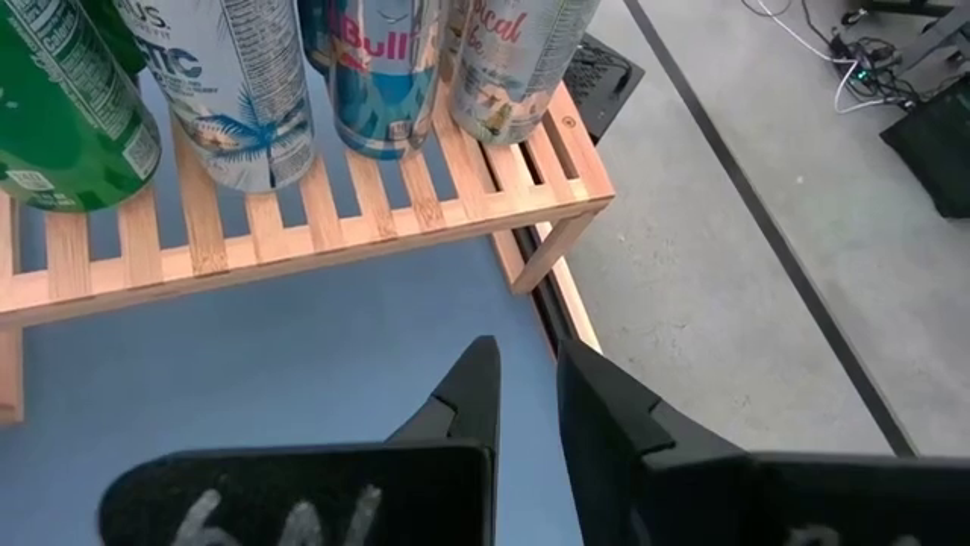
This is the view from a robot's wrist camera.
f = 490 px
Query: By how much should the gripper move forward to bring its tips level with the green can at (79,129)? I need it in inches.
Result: 3.6
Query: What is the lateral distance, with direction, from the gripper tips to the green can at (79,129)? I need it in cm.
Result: left 16.4
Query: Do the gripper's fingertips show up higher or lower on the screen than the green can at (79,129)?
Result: lower
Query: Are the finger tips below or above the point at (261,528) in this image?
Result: above
